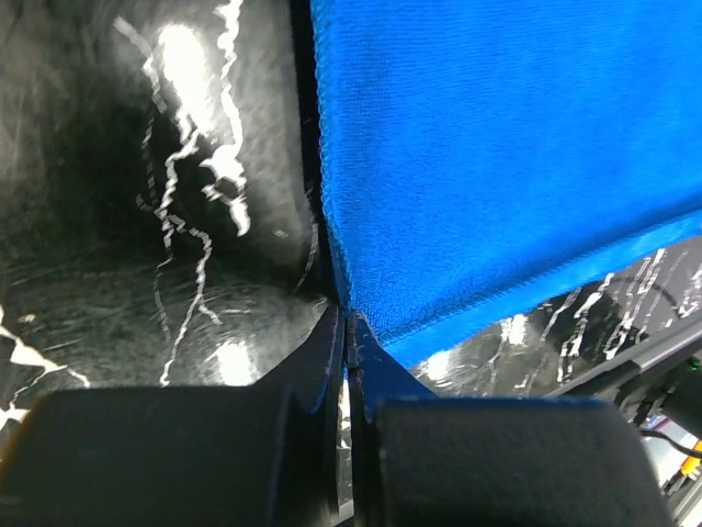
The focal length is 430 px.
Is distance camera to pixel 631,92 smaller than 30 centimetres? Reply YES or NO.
YES
